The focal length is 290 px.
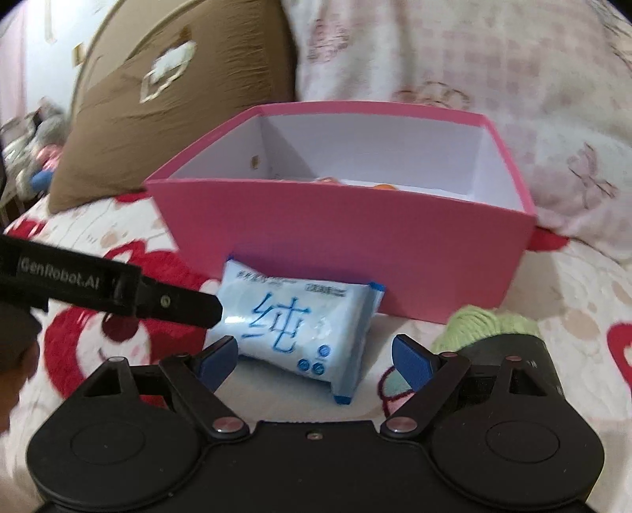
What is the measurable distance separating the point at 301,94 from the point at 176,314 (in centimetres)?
37.2

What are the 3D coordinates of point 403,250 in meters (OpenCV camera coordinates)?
(0.054, -0.014, 0.172)

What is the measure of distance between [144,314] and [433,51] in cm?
37.8

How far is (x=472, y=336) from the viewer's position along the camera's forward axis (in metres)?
0.131

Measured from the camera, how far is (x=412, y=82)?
0.914ft

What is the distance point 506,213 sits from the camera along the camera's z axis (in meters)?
0.128

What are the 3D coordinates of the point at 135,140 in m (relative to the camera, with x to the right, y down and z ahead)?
(-0.309, -0.231, 0.403)

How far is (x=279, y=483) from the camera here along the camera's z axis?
0.041m

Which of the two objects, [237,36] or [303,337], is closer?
[303,337]

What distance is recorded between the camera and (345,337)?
7.16 inches

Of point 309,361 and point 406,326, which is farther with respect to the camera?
point 406,326

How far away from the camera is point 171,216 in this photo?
0.745ft

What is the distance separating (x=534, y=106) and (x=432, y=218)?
0.259 metres

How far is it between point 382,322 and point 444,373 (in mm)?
141

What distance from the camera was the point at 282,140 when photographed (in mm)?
358

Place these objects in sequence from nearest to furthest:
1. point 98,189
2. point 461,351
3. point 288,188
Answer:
point 461,351
point 288,188
point 98,189

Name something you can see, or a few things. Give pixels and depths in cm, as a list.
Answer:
- box (356, 244): 18.1 cm
- brown pillow (165, 103): 37.2 cm
- green yarn ball (482, 319): 13.7 cm

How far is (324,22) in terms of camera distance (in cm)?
28.0
